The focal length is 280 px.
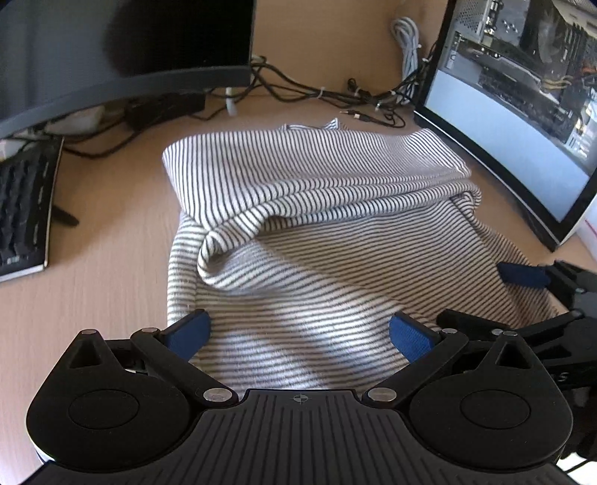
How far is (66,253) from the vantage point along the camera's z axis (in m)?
0.157

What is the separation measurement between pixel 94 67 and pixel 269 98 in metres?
0.300

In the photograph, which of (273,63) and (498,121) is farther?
(273,63)

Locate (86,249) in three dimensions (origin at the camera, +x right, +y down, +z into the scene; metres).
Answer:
(-0.155, -0.002, 0.165)

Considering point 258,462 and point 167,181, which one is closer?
point 258,462

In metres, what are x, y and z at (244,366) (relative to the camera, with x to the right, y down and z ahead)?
(-0.027, 0.059, 0.134)

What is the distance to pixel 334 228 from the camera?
199 mm

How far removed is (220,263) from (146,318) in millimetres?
56

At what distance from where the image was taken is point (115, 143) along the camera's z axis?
26.5 centimetres

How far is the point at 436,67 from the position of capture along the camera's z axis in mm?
373

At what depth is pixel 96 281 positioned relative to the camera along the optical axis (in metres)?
0.150

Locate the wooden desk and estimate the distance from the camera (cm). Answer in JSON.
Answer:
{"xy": [93, 261], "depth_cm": 15.9}

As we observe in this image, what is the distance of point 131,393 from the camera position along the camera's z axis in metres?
0.055

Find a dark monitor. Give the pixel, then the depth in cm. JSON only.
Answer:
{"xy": [112, 45], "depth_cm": 13.5}

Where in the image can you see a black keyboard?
[22,209]

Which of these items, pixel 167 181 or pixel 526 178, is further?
pixel 526 178

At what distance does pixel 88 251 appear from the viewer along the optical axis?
6.44 inches

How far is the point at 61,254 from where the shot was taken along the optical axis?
15.6 cm

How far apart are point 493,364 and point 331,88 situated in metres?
0.500

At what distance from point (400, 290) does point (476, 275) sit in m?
0.076
